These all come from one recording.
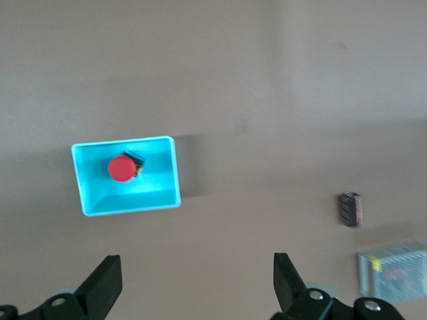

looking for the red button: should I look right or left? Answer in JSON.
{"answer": "left"}
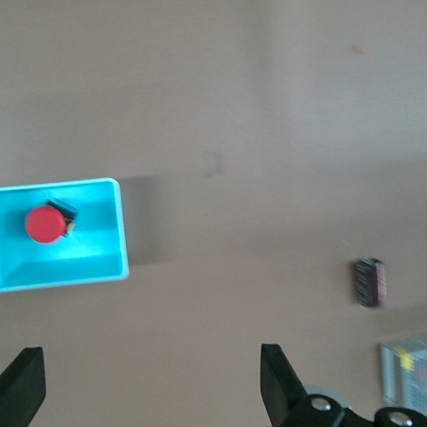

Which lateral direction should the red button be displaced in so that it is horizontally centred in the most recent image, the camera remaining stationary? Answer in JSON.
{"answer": "right"}
